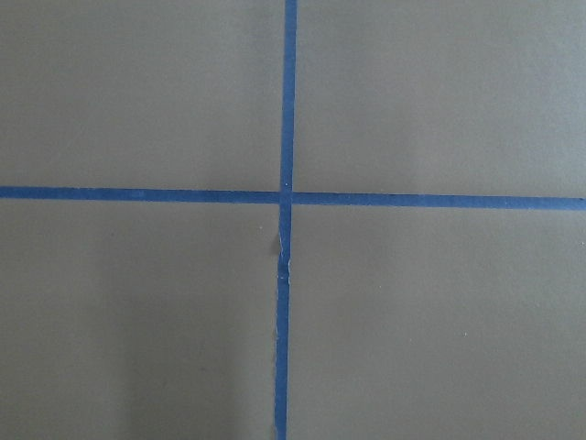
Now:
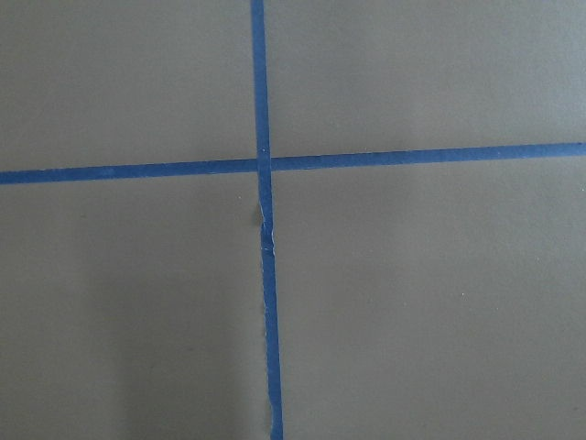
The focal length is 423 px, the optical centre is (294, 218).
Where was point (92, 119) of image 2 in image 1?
[129, 144]
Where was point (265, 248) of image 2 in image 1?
[280, 277]
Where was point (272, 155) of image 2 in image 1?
[294, 189]
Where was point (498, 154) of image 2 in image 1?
[505, 204]
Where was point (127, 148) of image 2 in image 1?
[159, 173]
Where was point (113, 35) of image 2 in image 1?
[155, 68]
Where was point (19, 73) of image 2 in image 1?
[64, 97]
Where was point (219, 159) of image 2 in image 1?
[244, 189]
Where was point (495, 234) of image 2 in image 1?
[499, 278]
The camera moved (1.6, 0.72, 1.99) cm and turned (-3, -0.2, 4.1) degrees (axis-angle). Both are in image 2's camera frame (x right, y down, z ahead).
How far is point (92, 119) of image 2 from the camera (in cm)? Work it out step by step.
Same point in image 1: (129, 144)
Lens distortion: small
Corrected for the turn = (129, 144) rotated by (3, 0.2, -4.1) degrees = (123, 133)
Parallax in x = 123 - 92 = 31 px
Pixels from centre = 123 - 294 = -171 px
Depth = (focal length * move right - pixels from centre * move ahead) / parallax = (423 * 1.6 - (-171) * 1.99) / 31 = (676.8 - (-340.29)) / 31 = 1017.09 / 31 = 32.8 cm
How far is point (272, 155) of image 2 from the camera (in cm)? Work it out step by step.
Same point in image 1: (294, 189)
Lens distortion: small
Corrected for the turn = (294, 189) rotated by (3, 0.2, -4.1) degrees = (293, 167)
Parallax in x = 293 - 272 = 21 px
Pixels from centre = 293 - 294 = -1 px
Depth = (focal length * move right - pixels from centre * move ahead) / parallax = (423 * 1.6 - (-1) * 1.99) / 21 = (676.8 - (-1.99)) / 21 = 678.79 / 21 = 32.3 cm
